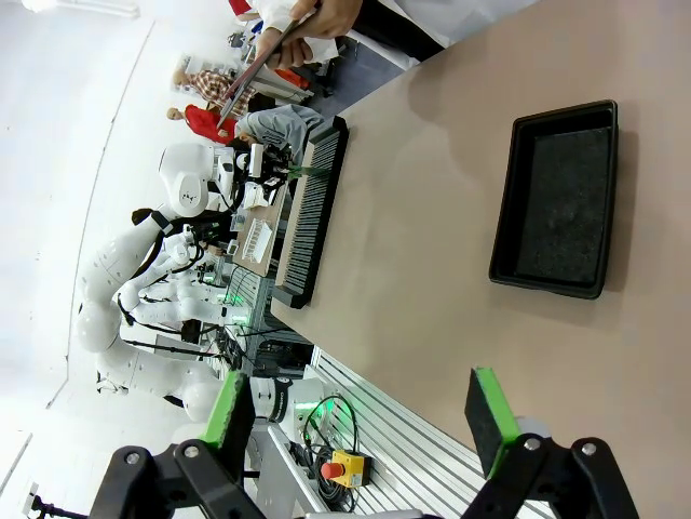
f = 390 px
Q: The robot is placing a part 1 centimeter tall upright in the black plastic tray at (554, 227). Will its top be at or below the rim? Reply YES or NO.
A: YES
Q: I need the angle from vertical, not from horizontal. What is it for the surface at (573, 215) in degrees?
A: 88 degrees
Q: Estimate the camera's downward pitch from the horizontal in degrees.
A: 25 degrees
